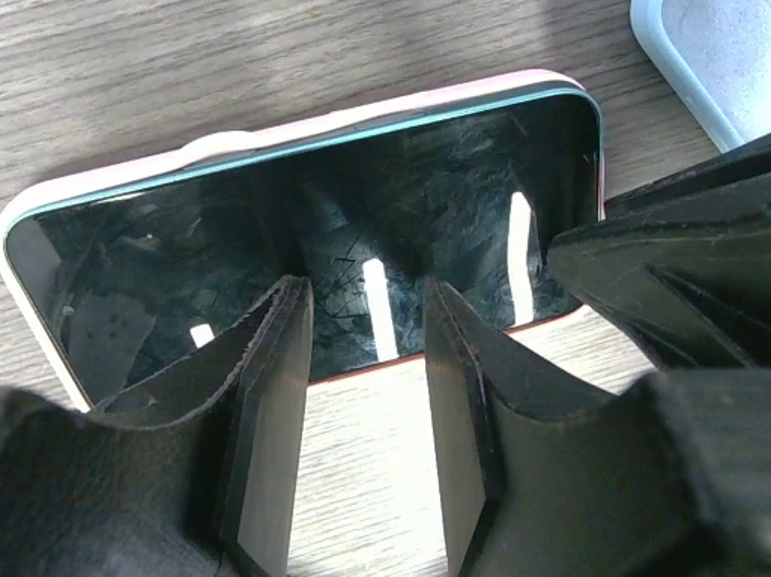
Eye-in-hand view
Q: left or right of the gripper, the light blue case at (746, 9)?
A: right
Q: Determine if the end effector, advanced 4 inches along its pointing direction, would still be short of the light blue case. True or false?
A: false
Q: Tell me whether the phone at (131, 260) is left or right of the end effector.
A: left
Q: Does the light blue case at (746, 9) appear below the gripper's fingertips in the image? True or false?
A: false
